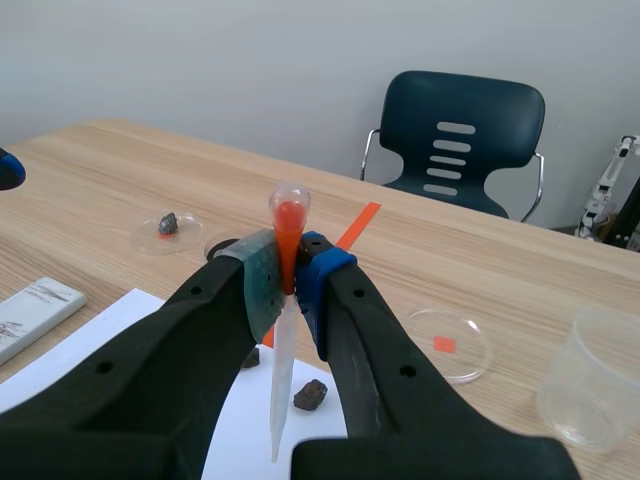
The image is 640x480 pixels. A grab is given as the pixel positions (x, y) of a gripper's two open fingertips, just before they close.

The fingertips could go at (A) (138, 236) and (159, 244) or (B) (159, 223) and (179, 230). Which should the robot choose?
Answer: B

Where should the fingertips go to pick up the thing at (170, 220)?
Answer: [[157, 223], [180, 230]]

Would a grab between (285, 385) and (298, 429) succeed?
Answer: No

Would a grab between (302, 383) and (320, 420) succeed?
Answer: Yes

